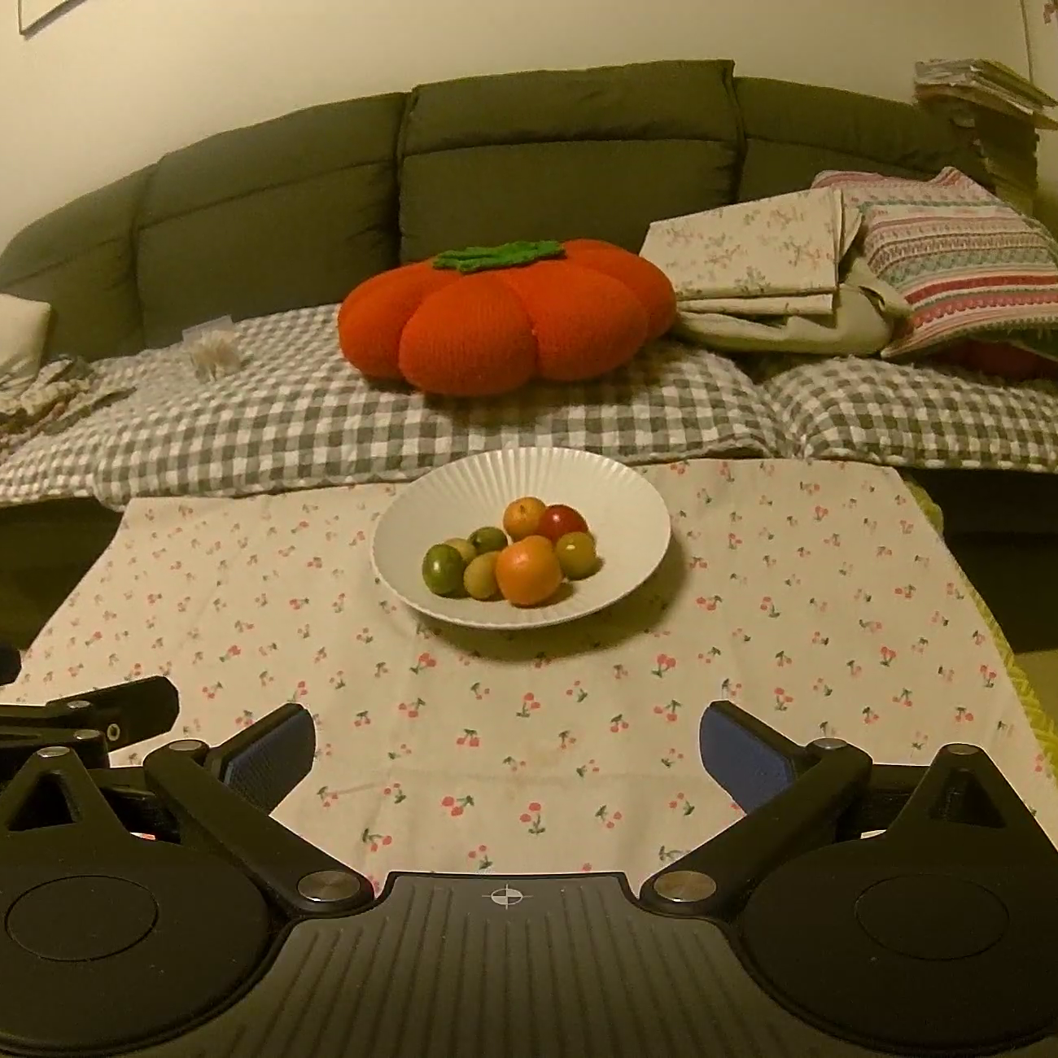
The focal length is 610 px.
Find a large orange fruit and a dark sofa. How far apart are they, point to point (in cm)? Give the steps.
Large orange fruit: pixel (529, 570), depth ≈ 36.9 cm
Dark sofa: pixel (566, 123), depth ≈ 81.2 cm
Difference across the image ≈ 74.0 cm
Depth difference = 81.2 − 36.9 = 44.3 cm
Distance = √(difference across the image² + depth difference²) = √(74.0² + 44.3²) = 86.2 cm
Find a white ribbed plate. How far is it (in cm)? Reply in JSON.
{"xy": [622, 505], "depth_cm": 44.8}
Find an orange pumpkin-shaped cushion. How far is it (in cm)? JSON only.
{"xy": [509, 322], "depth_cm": 50.7}
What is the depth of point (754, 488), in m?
0.483
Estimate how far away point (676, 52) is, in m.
0.842
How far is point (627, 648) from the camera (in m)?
0.373
